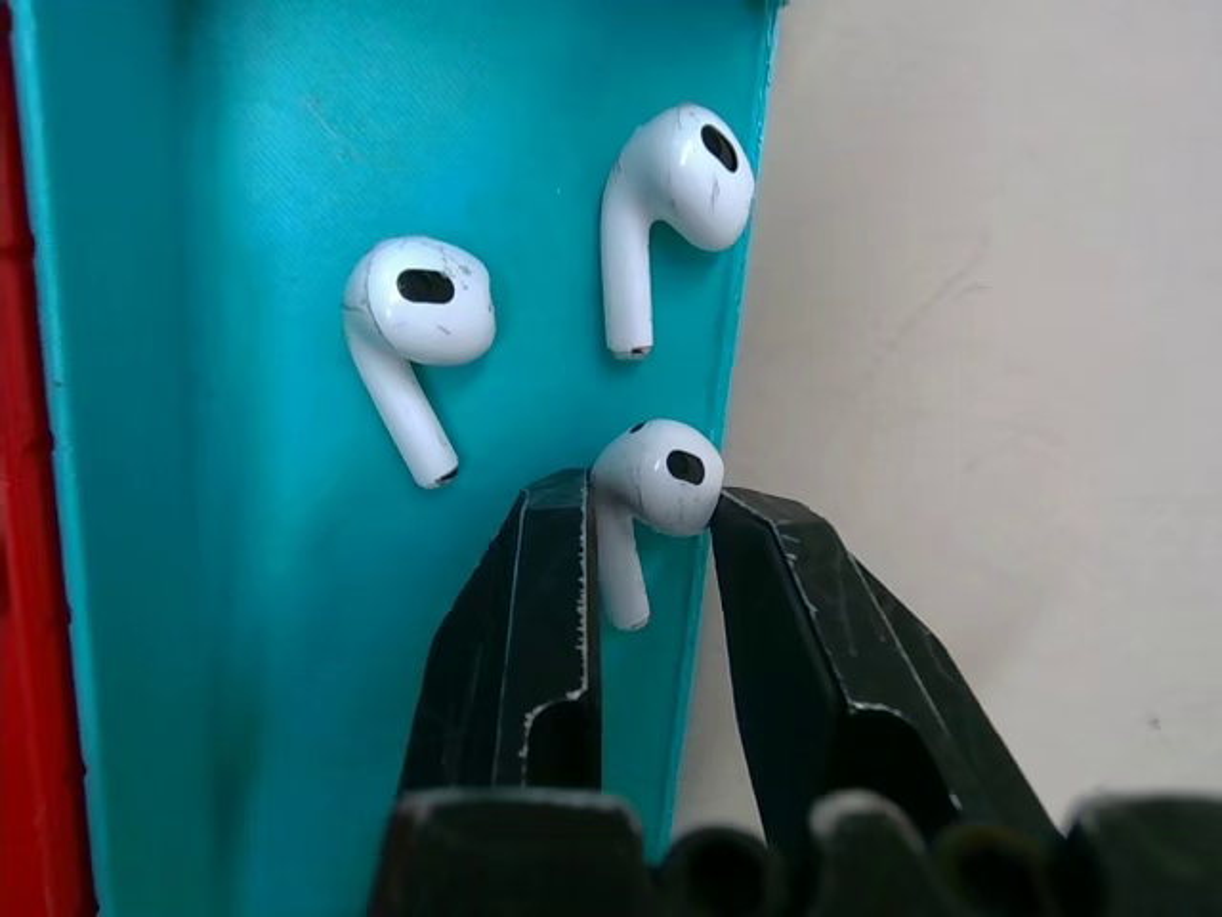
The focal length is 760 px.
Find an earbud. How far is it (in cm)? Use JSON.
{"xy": [417, 297], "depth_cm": 8.8}
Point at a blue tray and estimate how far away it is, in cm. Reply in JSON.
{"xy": [222, 148], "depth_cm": 8.2}
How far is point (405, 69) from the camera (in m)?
0.09
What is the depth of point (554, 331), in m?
0.10
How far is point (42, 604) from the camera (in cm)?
6.6
